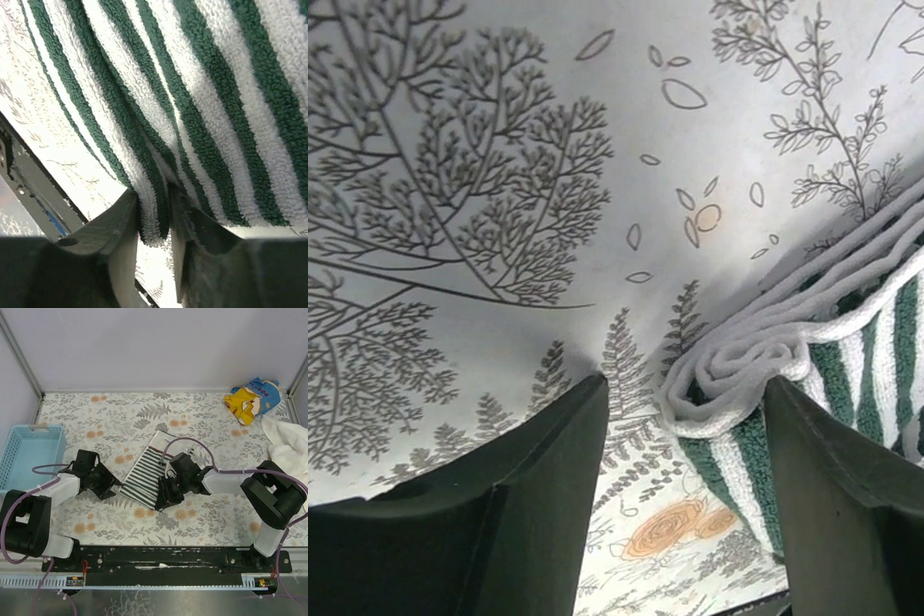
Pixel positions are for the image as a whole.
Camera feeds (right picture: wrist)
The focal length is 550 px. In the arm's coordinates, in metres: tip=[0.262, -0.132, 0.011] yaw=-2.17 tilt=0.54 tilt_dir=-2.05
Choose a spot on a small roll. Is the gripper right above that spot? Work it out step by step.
Small roll: at (739, 366)
Spot straight below the gripper: (661, 355)
Error right in the picture ~ 0.017 m
Error up in the picture ~ 0.000 m
Picture right, in the arm's axes = (cos(yaw), sin(yaw)) = (cos(-2.17), sin(-2.17)) = (-0.564, -0.826)
Picture up, in the arm's axes = (-sin(yaw), cos(yaw)) = (0.826, -0.564)
Move = error right * picture right + error up * picture up = 0.017 * (-0.564, -0.826) + 0.000 * (0.826, -0.564) = (-0.010, -0.014) m
Target = tip + move = (0.262, -0.132) + (-0.010, -0.014) = (0.252, -0.146) m
Distance to move = sqrt((-0.010)**2 + (-0.014)**2) = 0.017 m
Lined up (within 0.02 m)? 0.017 < 0.02, so yes
